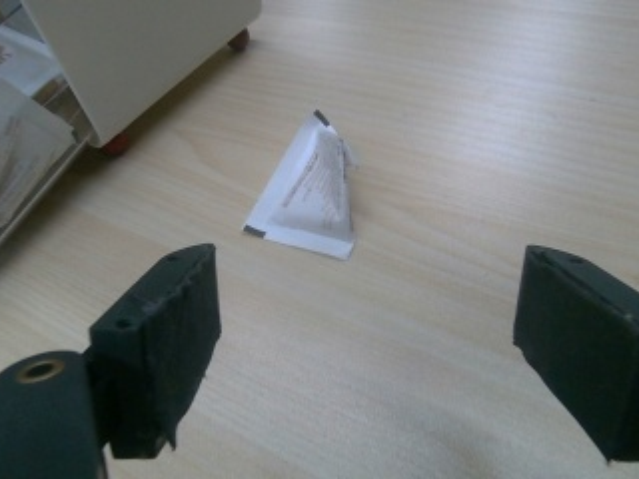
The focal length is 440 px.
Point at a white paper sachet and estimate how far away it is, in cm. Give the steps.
Location: (300, 216)
Opposite edges: (293, 244), (349, 147)
Span in the image = √((349 − 293)² + (244 − 147)²) = 112 px
Physical span ≈ 4.8 cm
Distance from the camera = focal length × physical span / span in the image = 440 × 4.8 / 112 = 18.9 cm
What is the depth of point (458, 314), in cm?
15.7
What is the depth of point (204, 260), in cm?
8.9
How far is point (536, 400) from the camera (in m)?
0.136
